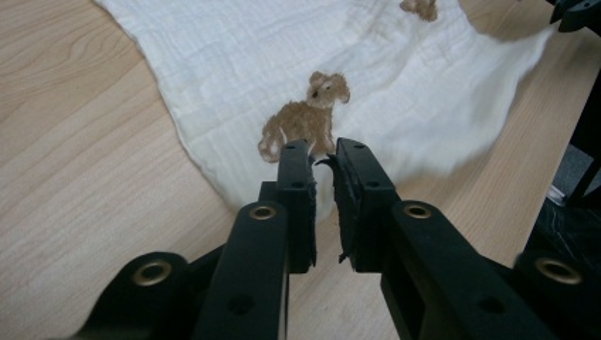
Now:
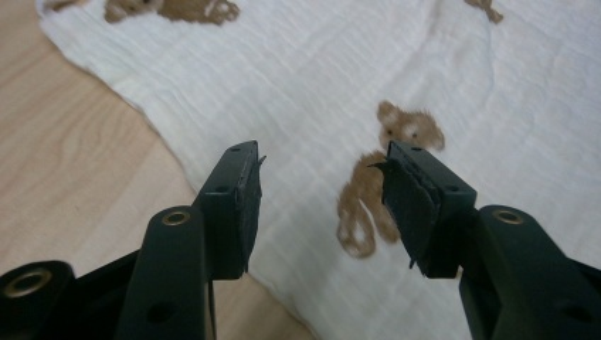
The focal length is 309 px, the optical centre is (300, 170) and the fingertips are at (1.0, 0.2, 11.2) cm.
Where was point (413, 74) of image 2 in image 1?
[343, 57]
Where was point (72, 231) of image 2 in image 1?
[72, 101]
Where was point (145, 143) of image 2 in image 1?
[134, 58]
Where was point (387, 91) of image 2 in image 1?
[321, 67]
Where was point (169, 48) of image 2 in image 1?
[167, 5]
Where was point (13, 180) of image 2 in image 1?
[30, 62]
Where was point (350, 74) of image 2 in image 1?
[297, 50]
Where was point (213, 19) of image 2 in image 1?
out of view
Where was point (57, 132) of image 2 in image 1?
[69, 38]
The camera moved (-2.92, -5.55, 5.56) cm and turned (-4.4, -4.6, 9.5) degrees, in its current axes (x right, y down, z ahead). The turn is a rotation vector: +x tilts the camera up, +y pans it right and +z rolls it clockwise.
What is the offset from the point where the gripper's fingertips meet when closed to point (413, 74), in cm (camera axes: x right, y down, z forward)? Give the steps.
In image 1: (343, 57)
Lens distortion: small
Corrected for the turn = (343, 57) rotated by (4.4, 4.6, -9.5) degrees = (348, 20)
Disparity in x = 348 − 413 = -65 px
Pixels from centre = 348 − 300 = 48 px
Depth = (focal length × move right − pixels from centre × move ahead) ÷ disparity = (309 × (-2.92) − 48 × 5.56) ÷ (-65) = (-902.28 − 266.88) ÷ (-65) = -1169.16 ÷ (-65) = 18.0 cm
Right of the camera = (x − centre x) × depth ÷ focal length = (413 − 300) × 18.0 ÷ 309 = 6.6 cm
Down from the camera = (y − centre y) × depth ÷ focal length = (74 − 170) × 18.0 ÷ 309 = -5.6 cm
Offset = (right, down, depth) − fingertips = (6.6, -5.6, 18.0) − (1.0, 0.2, 11.2) = (5.6, -5.8, 6.8) cm
Would closing now pinch that exact spot? no
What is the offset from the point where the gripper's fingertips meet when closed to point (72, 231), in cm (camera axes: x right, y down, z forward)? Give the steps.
In image 1: (72, 101)
Lens distortion: small
Corrected for the turn = (72, 101) rotated by (4.4, 4.6, -9.5) degrees = (96, 116)
Disparity in y = 116 − 231 = -115 px
Pixels from centre = 116 − 170 = -54 px
Depth = (focal length × move down − pixels from centre × move ahead) ÷ disparity = (309 × (-5.55) − (-54) × 5.56) ÷ (-115) = (-1714.95 − (-300.24)) ÷ (-115) = -1414.71 ÷ (-115) = 12.3 cm
Right of the camera = (x − centre x) × depth ÷ focal length = (72 − 300) × 12.3 ÷ 309 = -9.1 cm
Down from the camera = (y − centre y) × depth ÷ focal length = (231 − 170) × 12.3 ÷ 309 = 2.4 cm
Offset = (right, down, depth) − fingertips = (-9.1, 2.4, 12.3) − (1.0, 0.2, 11.2) = (-10.1, 2.2, 1.1) cm
Would closing now pinch that exact spot? no
